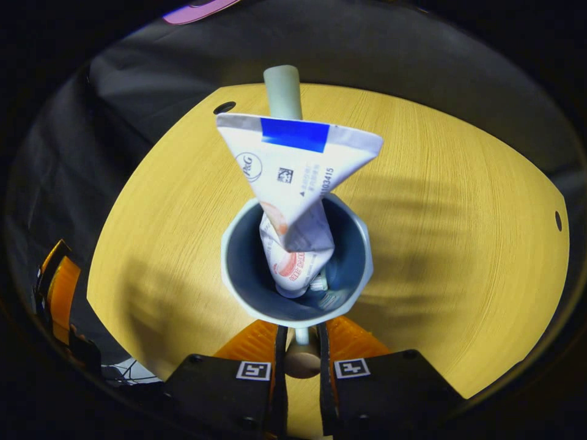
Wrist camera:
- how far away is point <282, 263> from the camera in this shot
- 10.3 cm
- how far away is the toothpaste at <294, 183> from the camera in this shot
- 5.6 cm
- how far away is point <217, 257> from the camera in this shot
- 21.9 cm
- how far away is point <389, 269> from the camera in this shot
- 17.9 cm
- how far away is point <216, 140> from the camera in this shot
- 30.3 cm
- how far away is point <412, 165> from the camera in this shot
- 22.1 cm
